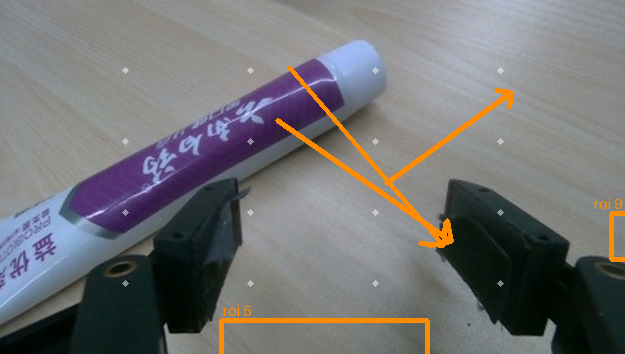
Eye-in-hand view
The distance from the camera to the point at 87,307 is 52 millimetres.
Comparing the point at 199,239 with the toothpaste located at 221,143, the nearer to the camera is the point at 199,239.
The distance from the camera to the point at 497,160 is 141 millimetres.
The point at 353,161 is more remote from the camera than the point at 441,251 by 29 millimetres.
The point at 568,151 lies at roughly 140 millimetres from the camera.
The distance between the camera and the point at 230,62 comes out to 183 millimetres.
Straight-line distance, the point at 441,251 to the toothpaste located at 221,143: 92 millimetres.
